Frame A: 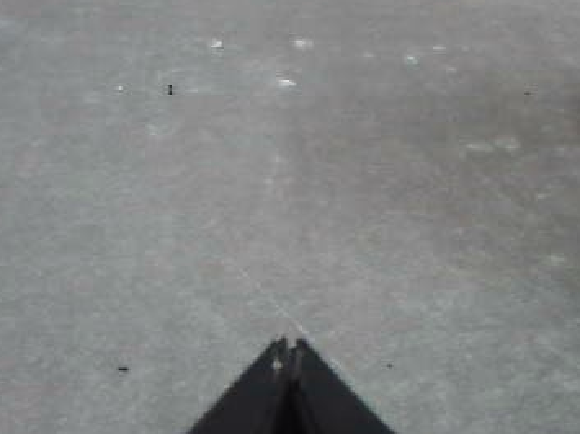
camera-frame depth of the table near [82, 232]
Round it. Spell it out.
Fourteen inches.
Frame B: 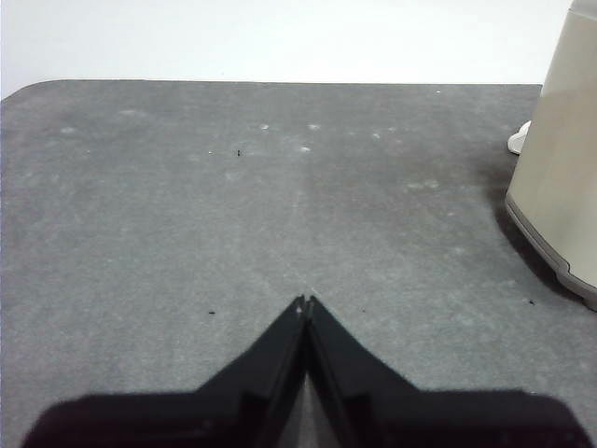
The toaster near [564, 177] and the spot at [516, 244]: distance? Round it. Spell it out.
Three inches.
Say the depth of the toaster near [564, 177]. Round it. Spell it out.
Eleven inches.
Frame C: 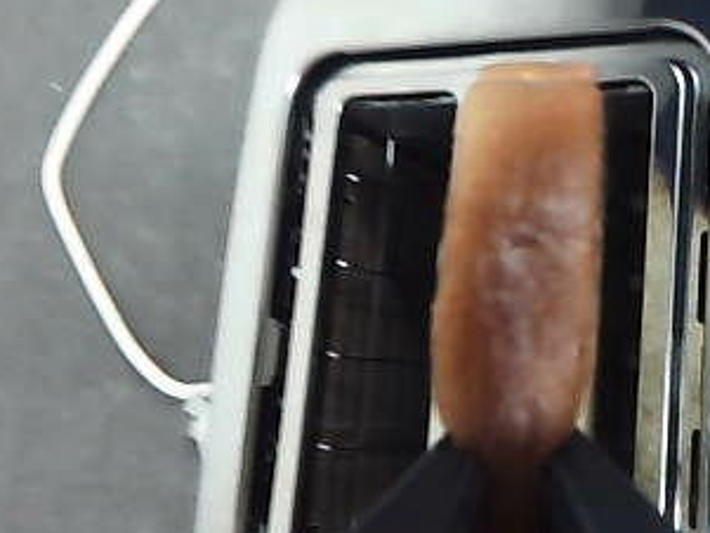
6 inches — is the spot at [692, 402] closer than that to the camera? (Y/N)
N.
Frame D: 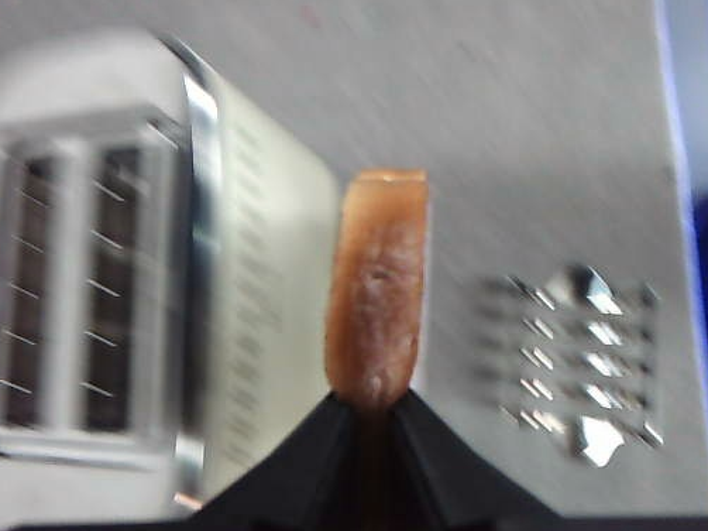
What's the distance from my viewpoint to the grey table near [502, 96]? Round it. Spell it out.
Eighteen inches.
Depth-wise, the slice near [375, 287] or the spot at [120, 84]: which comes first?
The slice near [375, 287].
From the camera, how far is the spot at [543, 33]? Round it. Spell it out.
Eighteen inches.
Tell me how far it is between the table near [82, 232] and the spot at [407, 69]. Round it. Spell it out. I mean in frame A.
Eleven inches.
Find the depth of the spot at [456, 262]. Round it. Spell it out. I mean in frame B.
Thirteen inches.
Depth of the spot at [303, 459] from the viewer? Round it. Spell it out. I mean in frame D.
Four inches.
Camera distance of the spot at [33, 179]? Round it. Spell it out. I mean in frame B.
Sixteen inches.
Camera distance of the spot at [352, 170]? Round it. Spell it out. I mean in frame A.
Sixteen inches.
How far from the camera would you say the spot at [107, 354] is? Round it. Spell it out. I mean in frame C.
Twenty-three inches.
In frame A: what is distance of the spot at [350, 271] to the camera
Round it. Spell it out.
Thirteen inches.
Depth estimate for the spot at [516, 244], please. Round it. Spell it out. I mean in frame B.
Fourteen inches.
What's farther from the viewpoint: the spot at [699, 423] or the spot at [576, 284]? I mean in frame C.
The spot at [699, 423].
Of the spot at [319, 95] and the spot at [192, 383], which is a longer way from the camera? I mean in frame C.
The spot at [192, 383].
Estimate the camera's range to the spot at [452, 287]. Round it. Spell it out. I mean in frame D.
Seventeen inches.
